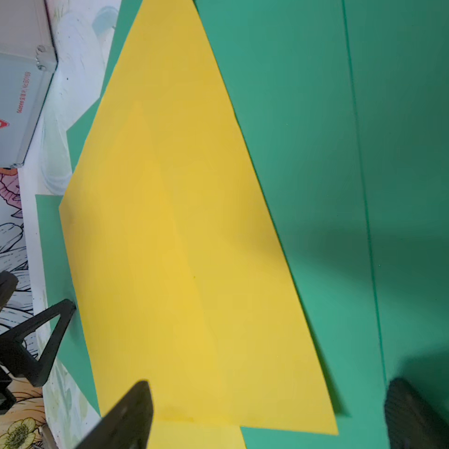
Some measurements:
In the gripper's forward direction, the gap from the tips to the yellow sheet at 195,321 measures 7 centimeters.
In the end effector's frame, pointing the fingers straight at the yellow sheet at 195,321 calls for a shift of 4 centimeters to the left and 4 centimeters down.
